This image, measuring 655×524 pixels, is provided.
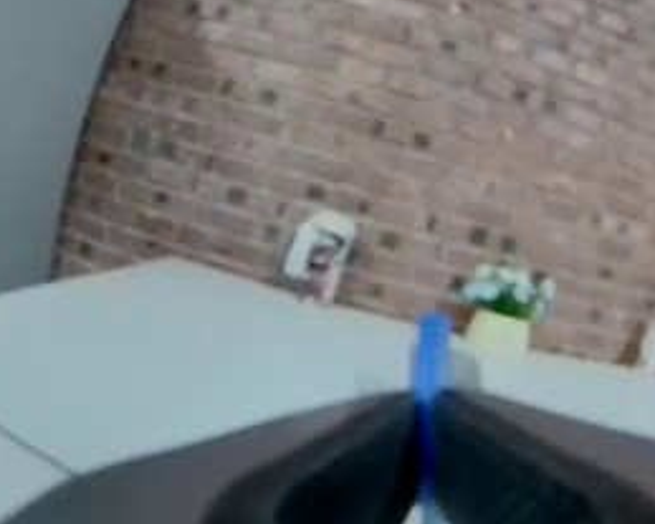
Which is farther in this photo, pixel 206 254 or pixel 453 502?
pixel 206 254

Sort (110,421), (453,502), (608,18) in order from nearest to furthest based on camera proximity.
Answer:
(453,502)
(110,421)
(608,18)

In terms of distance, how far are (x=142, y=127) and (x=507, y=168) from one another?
84.9 centimetres

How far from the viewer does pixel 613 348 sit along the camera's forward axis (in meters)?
0.79

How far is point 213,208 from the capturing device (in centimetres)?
85.5

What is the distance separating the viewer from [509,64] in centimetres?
72.7

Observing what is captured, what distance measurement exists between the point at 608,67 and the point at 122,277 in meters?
1.14

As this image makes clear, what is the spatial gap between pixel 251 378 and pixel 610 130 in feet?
3.02

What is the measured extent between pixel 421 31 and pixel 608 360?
0.94 m

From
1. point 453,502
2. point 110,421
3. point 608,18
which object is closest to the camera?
point 453,502

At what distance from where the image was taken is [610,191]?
0.74 m

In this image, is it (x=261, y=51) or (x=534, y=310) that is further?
(x=261, y=51)

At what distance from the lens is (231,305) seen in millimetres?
670

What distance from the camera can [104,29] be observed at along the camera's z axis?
735 millimetres

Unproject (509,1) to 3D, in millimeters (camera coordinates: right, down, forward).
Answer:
(412, -621, 702)

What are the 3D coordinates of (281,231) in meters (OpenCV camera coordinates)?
(-0.100, -0.065, 0.843)

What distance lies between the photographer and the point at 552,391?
0.57 metres

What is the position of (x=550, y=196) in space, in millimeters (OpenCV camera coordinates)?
(503, -142, 759)

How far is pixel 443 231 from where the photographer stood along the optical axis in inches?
31.52

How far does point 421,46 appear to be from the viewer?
29.46 inches

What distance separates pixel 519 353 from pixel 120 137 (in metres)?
1.02

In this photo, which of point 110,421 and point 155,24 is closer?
point 110,421

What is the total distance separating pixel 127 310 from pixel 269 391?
0.799 ft
